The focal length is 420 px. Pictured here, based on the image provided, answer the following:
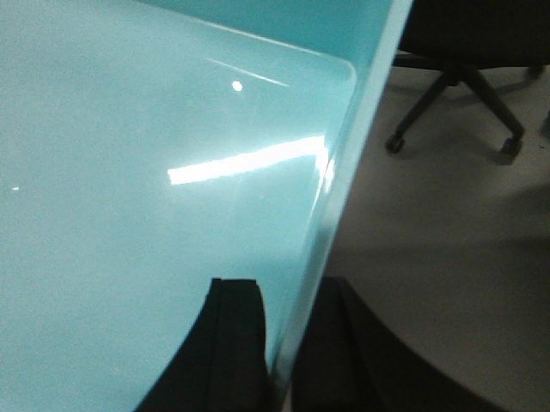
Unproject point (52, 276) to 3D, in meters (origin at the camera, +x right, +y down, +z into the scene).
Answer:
(-0.093, 0.036, 0.182)

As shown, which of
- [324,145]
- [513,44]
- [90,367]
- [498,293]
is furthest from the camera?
[498,293]

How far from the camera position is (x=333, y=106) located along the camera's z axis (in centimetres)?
21.0

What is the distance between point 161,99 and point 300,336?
5.65 inches

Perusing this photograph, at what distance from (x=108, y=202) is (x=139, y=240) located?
0.073 ft

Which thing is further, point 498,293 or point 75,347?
point 498,293

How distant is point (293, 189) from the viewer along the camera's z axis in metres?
0.188

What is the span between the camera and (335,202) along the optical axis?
113 millimetres

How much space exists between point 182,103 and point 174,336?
0.336ft

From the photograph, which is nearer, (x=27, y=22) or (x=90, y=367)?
(x=90, y=367)

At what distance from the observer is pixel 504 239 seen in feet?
4.134

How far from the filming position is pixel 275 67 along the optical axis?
0.204m

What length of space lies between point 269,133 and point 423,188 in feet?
3.955

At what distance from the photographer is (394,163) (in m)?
1.347

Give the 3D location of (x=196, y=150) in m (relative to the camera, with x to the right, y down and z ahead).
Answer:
(-0.034, -0.018, 0.186)

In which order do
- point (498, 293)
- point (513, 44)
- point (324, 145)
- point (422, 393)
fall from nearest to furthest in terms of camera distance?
1. point (422, 393)
2. point (324, 145)
3. point (513, 44)
4. point (498, 293)

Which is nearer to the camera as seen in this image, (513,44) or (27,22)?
(27,22)

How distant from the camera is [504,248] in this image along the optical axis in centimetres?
125.3

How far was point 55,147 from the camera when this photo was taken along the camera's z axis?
0.642 feet

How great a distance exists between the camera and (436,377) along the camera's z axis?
6.8 cm

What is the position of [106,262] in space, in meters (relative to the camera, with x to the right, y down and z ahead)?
(-0.069, 0.029, 0.178)

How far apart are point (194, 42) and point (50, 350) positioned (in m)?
0.153

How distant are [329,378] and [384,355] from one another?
1.1 cm
